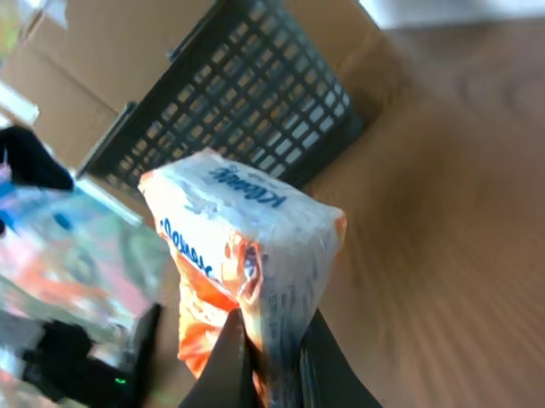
Between the basket near (235, 102) and the packet near (245, 249), which is further from where the shot was taken? basket
Between pixel (357, 323) and pixel (143, 243), which is further from where the shot was taken? pixel (143, 243)
Between pixel (233, 95) and pixel (21, 288), which is further from where the shot was taken? pixel (21, 288)
Between pixel (233, 391) and pixel (38, 244), which is further from where the shot was taken? pixel (38, 244)
Please report the distance between the lens and pixel (506, 349). [mm] Number only. 222
